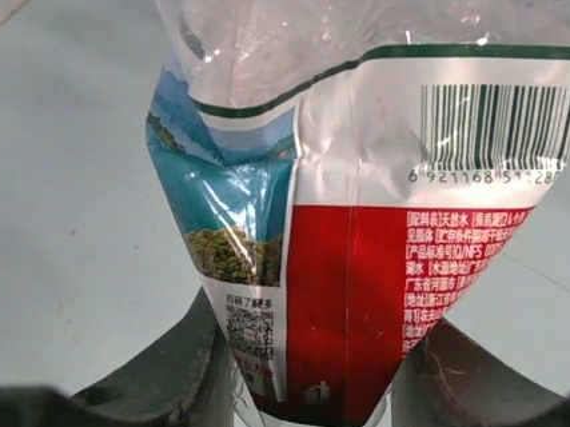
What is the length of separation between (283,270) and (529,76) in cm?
4.8

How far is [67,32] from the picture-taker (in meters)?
0.566

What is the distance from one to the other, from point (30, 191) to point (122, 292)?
13.4 centimetres

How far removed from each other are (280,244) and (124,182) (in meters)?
0.395

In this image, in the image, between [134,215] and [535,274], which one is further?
[134,215]

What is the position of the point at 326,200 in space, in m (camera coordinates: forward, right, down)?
(0.089, 0.007, -0.002)

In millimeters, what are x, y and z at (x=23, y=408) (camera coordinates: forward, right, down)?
(38, -17, 12)

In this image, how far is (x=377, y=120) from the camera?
0.088 m

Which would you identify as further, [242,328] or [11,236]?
[11,236]

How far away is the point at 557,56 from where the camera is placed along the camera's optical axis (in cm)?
8.3

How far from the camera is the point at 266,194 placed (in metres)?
0.091

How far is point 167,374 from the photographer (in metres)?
0.084

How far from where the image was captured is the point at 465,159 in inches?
3.39

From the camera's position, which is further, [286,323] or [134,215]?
[134,215]

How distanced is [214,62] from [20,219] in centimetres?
42.2

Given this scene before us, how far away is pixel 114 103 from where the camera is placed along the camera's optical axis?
19.99 inches

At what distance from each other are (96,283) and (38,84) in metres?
0.222

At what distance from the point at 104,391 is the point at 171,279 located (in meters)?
0.343

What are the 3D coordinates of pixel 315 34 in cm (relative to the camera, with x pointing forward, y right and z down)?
(10.4, 0.6, -3.3)

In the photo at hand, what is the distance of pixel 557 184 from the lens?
37.4 centimetres

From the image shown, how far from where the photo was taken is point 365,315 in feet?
0.299

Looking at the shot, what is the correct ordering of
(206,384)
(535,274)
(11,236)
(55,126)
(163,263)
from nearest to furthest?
(206,384), (535,274), (163,263), (11,236), (55,126)

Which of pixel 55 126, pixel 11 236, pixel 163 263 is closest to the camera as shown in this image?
pixel 163 263
